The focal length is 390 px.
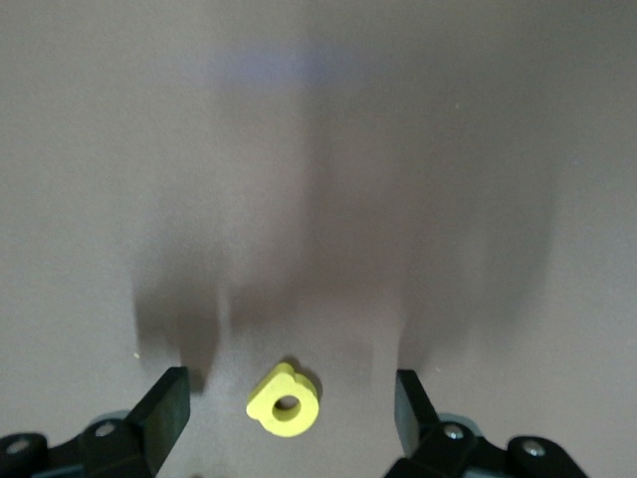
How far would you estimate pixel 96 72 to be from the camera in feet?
0.435

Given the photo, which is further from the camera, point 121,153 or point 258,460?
point 258,460

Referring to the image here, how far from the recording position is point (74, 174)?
0.138 metres

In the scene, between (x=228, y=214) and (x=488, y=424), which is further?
(x=488, y=424)

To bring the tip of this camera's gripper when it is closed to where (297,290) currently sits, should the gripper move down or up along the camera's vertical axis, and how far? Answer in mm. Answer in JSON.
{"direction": "up", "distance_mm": 40}

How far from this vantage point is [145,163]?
0.455 ft

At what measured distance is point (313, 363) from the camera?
0.511 ft

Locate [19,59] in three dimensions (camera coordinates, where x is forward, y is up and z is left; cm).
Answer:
(13.1, 6.2, 10.3)

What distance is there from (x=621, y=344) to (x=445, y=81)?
5.19 inches

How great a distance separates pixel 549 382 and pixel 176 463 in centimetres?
16.2

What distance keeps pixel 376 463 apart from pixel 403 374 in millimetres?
54

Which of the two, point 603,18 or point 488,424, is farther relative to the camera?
point 488,424

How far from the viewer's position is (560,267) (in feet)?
0.502

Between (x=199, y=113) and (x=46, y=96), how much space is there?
0.053 meters

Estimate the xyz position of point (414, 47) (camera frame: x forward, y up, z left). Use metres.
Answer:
(0.136, 0.069, -0.033)

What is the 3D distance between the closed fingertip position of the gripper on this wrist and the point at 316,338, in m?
0.025

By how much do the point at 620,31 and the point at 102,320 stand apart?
0.220m

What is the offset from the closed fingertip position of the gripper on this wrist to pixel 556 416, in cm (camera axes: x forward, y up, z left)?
(0.2, -1.7, -11.3)

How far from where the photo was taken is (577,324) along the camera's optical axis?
15.8 centimetres

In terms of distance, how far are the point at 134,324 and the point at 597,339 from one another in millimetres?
189

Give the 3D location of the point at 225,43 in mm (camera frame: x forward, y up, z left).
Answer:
(133, 68, 33)

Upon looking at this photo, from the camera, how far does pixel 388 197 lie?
0.145 metres

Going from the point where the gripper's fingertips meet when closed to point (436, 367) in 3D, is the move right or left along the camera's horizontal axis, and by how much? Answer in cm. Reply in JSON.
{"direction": "right", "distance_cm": 5.9}

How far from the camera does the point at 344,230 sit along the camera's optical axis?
0.480ft

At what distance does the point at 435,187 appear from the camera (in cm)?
14.5
